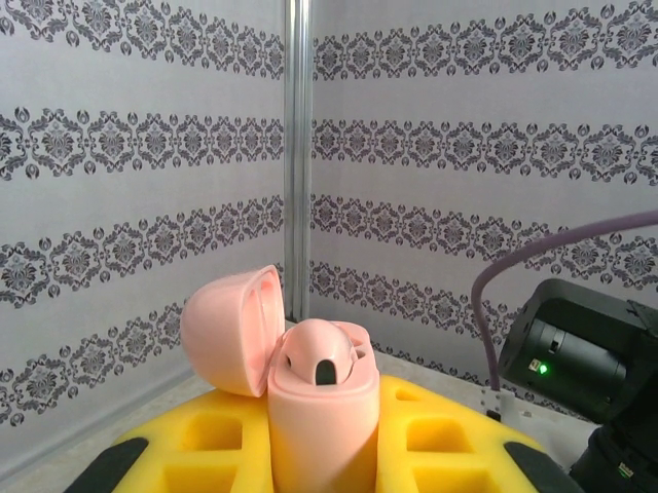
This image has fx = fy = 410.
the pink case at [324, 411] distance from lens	2.5 inches
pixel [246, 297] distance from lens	2.9 inches
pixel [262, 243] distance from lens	29.2 inches
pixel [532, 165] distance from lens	21.7 inches
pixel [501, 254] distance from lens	23.7 inches
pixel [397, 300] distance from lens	28.2 inches
